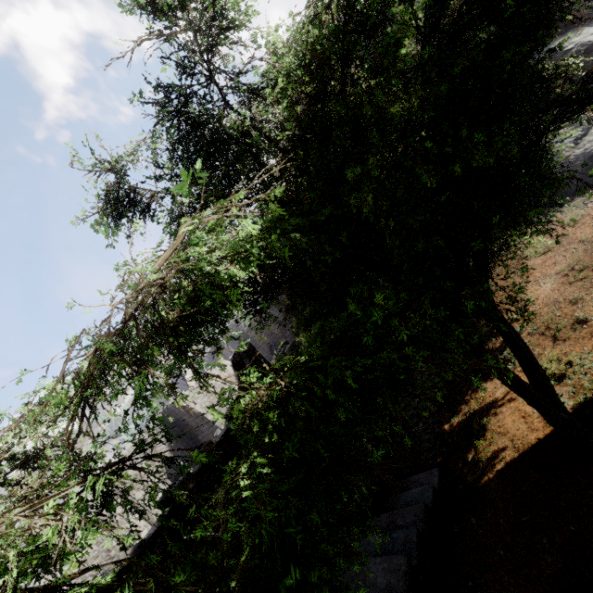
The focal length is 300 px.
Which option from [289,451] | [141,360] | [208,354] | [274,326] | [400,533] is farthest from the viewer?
[208,354]

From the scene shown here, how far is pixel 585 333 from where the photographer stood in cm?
864

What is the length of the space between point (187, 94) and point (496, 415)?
1122cm

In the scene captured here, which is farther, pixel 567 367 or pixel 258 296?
pixel 567 367

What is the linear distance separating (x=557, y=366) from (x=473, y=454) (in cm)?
349

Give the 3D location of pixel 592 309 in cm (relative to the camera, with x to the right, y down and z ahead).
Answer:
(898, 38, 899)

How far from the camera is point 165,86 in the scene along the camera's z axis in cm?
446

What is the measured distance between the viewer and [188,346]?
220 centimetres

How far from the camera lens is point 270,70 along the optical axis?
198 inches

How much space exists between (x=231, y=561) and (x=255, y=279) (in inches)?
166

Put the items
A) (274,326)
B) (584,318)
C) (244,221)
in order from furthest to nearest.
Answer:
(274,326), (584,318), (244,221)

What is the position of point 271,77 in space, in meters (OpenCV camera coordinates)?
(-0.42, -3.79, 5.13)

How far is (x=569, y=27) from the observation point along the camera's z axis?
15219 millimetres

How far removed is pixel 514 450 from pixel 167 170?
34.6 feet

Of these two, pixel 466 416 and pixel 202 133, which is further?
pixel 466 416

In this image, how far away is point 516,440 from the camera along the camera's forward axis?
802 centimetres

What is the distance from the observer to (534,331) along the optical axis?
10.1 metres

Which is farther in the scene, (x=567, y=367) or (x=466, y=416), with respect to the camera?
(x=466, y=416)

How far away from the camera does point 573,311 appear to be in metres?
9.46

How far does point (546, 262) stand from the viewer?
12.1 m

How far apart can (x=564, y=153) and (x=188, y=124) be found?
1780cm

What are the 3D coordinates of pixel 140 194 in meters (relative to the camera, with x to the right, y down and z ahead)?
(-2.83, -1.86, 5.38)

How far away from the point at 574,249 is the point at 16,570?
52.1ft
